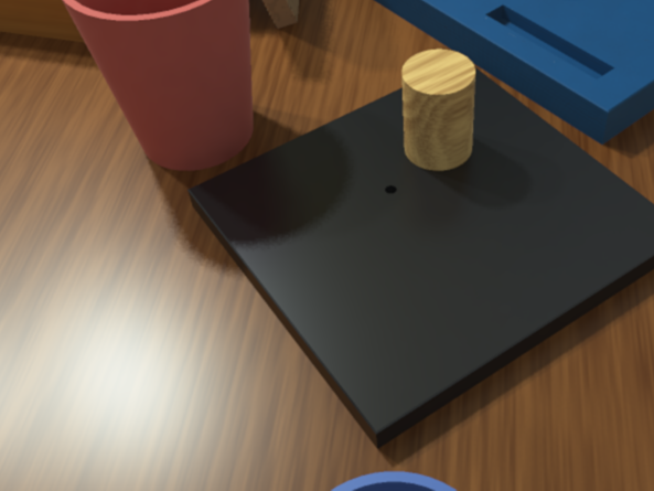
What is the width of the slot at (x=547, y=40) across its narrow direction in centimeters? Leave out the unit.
1.1
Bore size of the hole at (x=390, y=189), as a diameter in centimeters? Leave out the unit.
0.4
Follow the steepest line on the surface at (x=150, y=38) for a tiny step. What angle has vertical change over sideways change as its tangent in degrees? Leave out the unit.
83
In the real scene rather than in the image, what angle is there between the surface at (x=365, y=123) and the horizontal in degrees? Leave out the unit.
0
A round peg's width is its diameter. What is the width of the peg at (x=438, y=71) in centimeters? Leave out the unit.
2.7
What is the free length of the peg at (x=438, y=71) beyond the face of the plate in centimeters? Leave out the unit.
3.7
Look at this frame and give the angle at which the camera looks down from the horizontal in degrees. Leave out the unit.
48
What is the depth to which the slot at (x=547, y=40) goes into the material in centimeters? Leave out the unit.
0.7
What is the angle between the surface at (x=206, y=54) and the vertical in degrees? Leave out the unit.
7
